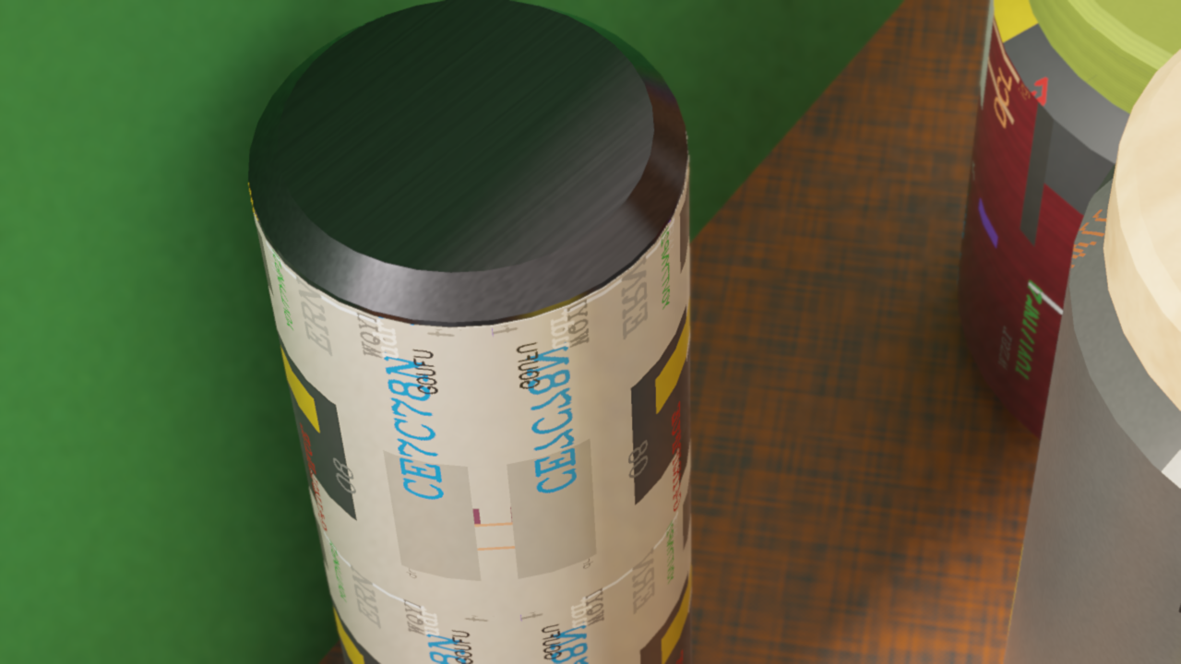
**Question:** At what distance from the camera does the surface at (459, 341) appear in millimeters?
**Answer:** 296 mm

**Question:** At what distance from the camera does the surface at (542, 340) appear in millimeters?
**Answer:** 299 mm

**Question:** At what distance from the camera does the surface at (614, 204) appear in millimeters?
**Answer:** 299 mm

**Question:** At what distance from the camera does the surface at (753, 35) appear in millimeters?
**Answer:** 454 mm

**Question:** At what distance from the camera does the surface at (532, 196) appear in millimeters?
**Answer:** 300 mm

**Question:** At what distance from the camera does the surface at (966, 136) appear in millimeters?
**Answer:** 487 mm

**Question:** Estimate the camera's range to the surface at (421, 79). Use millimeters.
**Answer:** 313 mm

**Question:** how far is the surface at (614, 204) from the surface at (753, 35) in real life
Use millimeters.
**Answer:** 162 mm

